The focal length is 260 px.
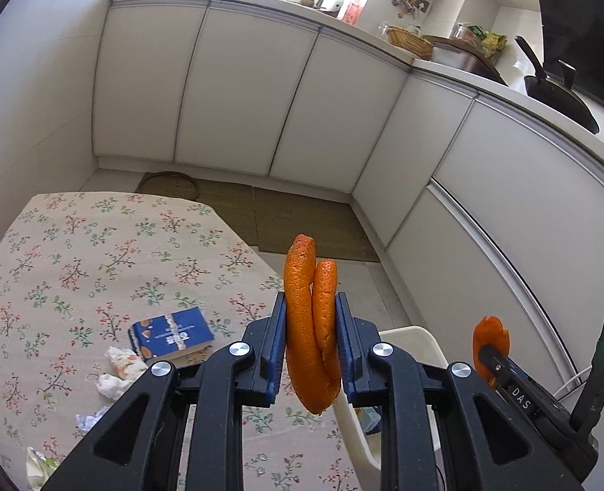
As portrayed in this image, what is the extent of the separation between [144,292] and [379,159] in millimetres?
968

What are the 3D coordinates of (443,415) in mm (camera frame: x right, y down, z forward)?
(41, 50, 55)

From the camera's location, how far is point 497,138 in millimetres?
482

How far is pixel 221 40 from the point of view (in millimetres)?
629

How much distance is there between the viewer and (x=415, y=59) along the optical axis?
73.7 centimetres

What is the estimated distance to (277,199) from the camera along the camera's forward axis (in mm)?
1090

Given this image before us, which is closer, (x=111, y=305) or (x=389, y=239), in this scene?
(x=111, y=305)

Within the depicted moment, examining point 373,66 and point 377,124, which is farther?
point 377,124

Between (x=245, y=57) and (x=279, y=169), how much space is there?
1.577ft

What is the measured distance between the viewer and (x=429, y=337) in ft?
1.381

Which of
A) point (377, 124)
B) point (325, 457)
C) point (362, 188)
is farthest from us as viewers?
point (362, 188)

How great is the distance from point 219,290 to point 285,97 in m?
0.759

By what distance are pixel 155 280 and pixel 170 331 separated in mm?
96

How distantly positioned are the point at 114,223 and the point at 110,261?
3.31 inches

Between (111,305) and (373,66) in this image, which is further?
(373,66)

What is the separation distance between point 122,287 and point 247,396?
341 millimetres

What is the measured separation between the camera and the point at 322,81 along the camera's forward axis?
31.63 inches

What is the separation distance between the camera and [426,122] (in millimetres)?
739

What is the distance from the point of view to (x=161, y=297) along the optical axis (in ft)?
1.056

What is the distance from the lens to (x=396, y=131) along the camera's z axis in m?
0.889

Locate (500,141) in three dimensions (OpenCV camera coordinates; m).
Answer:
(0.506, -0.263, 0.475)

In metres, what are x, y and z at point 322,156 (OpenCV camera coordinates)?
(0.081, -0.369, 1.025)

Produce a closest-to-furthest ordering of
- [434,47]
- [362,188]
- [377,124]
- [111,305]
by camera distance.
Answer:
[111,305] < [434,47] < [377,124] < [362,188]
